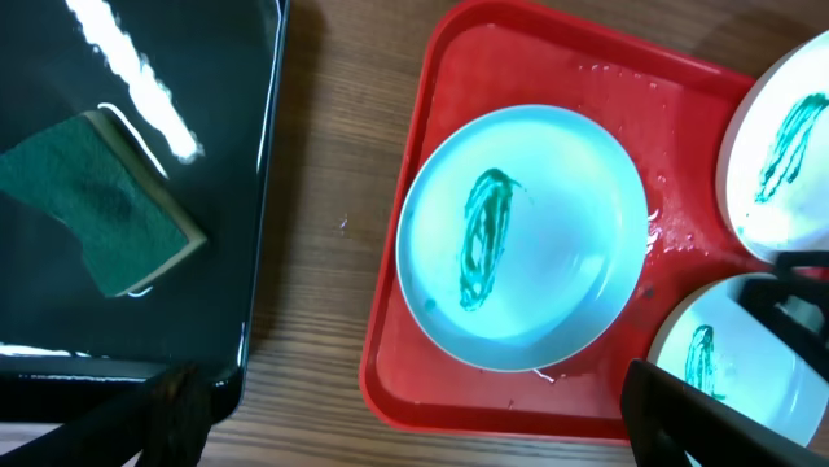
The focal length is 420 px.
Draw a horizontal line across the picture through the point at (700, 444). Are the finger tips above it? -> Yes.
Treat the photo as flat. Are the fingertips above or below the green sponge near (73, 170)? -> Below.
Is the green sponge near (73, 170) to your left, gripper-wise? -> Yes.
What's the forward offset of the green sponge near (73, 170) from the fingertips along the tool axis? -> 13.6 centimeters.
